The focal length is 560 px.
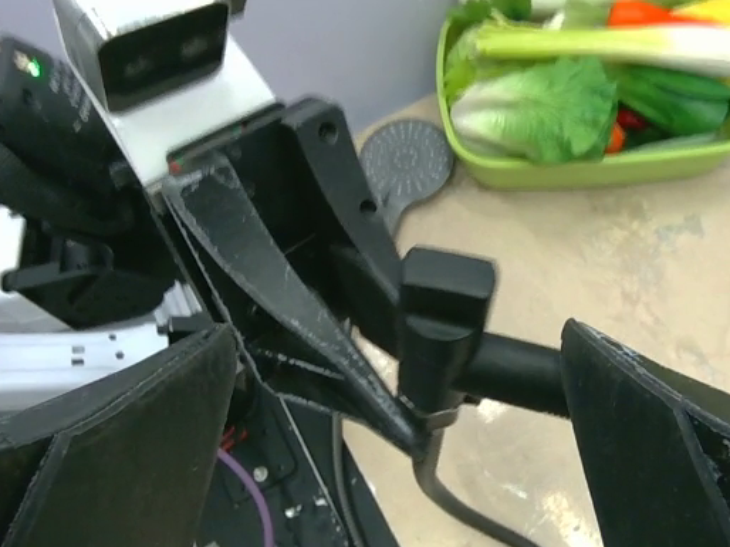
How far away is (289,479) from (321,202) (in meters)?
0.420

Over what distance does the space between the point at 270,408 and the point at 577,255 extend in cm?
37.6

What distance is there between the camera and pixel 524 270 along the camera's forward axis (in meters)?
0.621

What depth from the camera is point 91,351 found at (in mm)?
446

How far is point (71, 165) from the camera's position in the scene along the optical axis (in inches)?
9.60

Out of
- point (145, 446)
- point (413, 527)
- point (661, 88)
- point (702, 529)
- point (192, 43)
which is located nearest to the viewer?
point (702, 529)

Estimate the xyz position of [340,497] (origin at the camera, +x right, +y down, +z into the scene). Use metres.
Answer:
(-0.024, 0.216, 0.542)

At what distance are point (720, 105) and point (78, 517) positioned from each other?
68.0 cm

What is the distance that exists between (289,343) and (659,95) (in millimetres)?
553

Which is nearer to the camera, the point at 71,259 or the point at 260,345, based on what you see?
the point at 260,345

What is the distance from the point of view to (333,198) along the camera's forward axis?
205 mm

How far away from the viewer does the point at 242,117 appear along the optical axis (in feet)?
0.683

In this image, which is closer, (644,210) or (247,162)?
(247,162)

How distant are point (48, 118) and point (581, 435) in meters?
0.228

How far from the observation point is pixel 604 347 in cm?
11.8

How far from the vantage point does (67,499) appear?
78mm

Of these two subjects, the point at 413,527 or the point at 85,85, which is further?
the point at 413,527

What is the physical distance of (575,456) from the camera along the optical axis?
52.2cm

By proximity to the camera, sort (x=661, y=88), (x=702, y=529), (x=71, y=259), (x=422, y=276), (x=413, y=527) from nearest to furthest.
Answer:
(x=702, y=529), (x=422, y=276), (x=71, y=259), (x=413, y=527), (x=661, y=88)

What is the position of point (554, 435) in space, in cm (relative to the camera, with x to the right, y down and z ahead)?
(18.5, 15.8, 53.5)

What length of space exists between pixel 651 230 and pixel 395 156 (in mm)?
312

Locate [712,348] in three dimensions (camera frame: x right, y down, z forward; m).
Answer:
(0.354, 0.077, 0.545)

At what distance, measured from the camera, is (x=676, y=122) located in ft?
1.905
